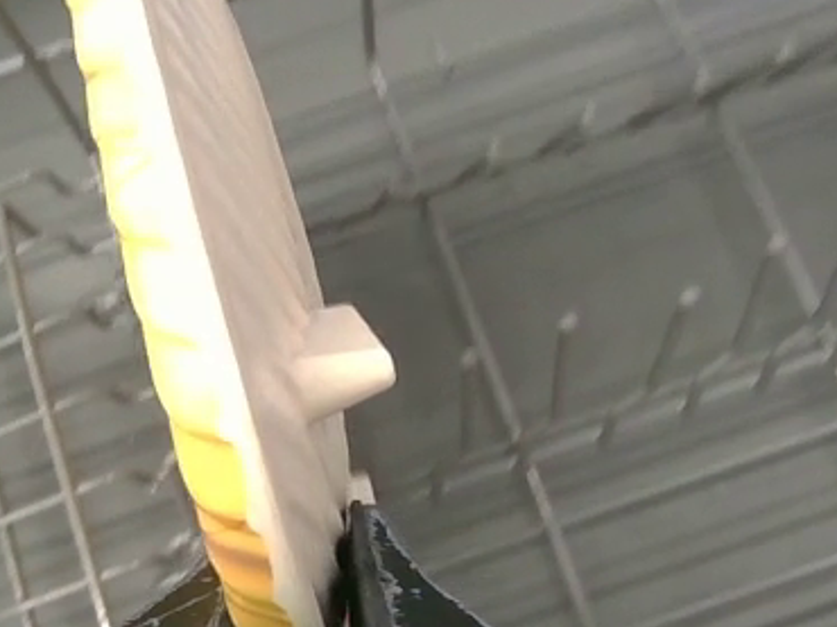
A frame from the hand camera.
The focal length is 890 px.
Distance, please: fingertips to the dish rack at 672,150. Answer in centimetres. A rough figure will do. It's 27cm.
